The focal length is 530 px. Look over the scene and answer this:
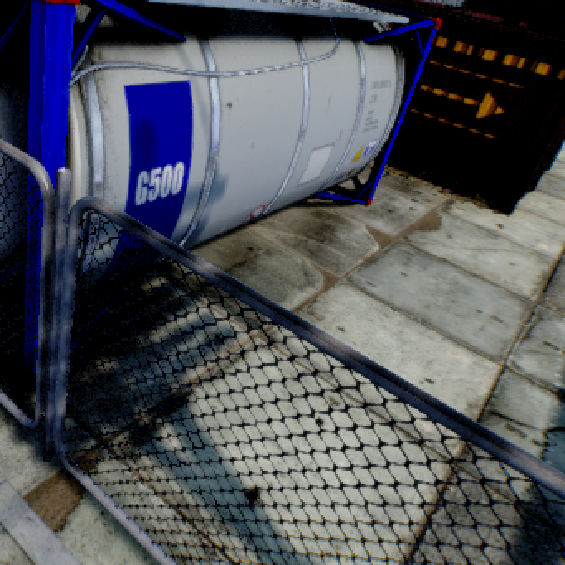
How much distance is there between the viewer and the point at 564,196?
13.1m

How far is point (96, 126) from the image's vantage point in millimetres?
3504

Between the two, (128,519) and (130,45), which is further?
(130,45)

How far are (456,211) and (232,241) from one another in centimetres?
510

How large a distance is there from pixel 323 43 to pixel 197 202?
270cm

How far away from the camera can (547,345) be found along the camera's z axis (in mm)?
6997

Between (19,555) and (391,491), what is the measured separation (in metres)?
2.74

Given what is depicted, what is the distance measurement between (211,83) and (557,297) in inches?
242

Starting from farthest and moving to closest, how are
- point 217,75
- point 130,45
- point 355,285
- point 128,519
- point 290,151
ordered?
point 355,285
point 290,151
point 217,75
point 130,45
point 128,519

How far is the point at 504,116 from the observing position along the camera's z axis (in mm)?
10348

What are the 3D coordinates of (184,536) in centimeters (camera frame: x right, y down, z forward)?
(-67, 167, 352)

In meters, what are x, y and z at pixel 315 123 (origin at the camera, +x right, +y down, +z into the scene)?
(0.35, -1.88, 6.25)

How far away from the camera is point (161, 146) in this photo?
4.12m

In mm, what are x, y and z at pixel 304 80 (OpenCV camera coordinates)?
(202, -2220, 5796)

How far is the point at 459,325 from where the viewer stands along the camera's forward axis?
22.4 ft

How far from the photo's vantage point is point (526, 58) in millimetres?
9855

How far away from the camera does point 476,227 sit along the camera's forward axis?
9885 millimetres

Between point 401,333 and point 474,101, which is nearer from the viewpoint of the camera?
point 401,333

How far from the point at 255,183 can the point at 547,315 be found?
14.7ft

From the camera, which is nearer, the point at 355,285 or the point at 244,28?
the point at 244,28

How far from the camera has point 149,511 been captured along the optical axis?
358 cm

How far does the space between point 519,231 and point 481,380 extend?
519cm

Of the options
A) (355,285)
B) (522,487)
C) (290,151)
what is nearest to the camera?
(522,487)
